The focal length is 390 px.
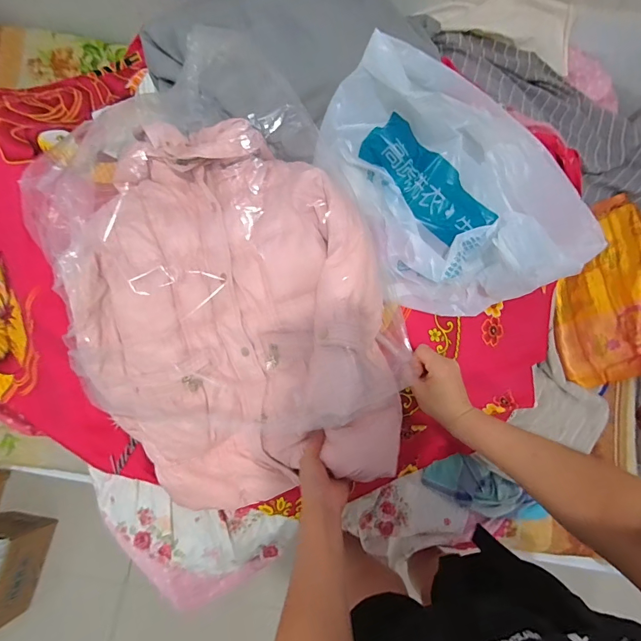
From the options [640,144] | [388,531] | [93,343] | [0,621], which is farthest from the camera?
[0,621]

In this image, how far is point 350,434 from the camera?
1.929ft

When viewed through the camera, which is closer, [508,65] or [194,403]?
[194,403]

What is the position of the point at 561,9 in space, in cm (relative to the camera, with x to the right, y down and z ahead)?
(58.6, -75.7, 91.2)

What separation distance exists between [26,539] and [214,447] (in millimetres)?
1101

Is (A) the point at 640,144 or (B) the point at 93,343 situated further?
(A) the point at 640,144

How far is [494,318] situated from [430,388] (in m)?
0.28

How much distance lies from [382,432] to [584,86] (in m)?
1.17

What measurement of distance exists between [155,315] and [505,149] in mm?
641

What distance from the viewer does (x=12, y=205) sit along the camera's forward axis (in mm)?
645

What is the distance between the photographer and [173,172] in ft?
2.23

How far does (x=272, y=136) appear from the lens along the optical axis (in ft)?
2.34

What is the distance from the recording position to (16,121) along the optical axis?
28.28 inches

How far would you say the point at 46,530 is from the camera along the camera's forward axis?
138.5 cm

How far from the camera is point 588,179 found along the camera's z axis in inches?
37.29

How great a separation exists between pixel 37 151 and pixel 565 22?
122.0 cm

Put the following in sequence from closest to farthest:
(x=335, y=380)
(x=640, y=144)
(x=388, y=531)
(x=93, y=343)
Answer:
(x=335, y=380) < (x=93, y=343) < (x=388, y=531) < (x=640, y=144)

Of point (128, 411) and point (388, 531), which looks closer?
point (128, 411)

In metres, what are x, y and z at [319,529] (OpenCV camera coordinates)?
(0.000, 0.260, 0.491)

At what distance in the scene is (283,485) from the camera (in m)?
0.69

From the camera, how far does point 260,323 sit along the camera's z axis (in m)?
0.64

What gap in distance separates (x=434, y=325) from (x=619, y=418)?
2.209ft

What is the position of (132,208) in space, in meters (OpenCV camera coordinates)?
(-0.312, -0.186, 0.668)
